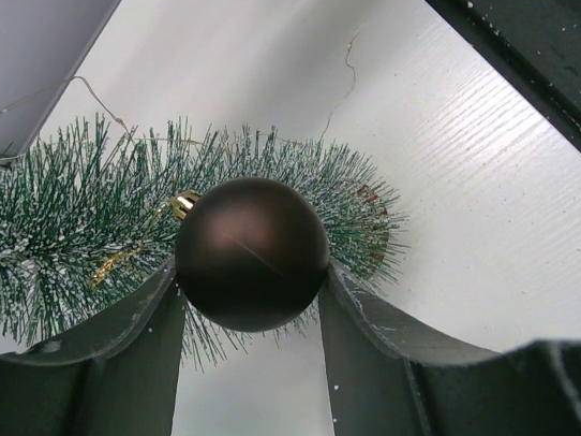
How wide is the dark bauble from the gripper's point of view, in cm? Leave out the unit.
4.7
What's the depth of the dark bauble in this frame, in cm? Leave out the unit.
11.9
